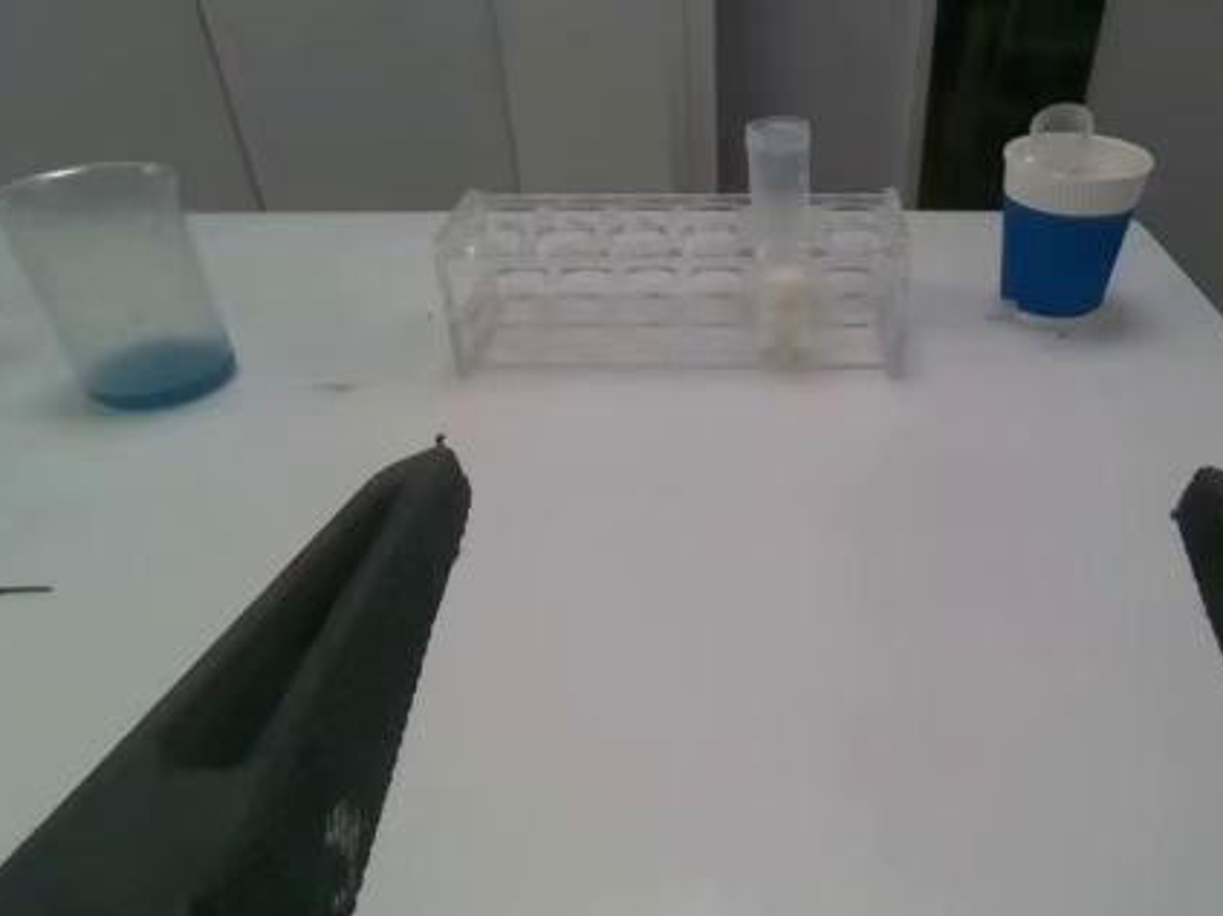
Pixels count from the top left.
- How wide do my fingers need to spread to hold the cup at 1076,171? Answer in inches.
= 3
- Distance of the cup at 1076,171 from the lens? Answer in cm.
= 50
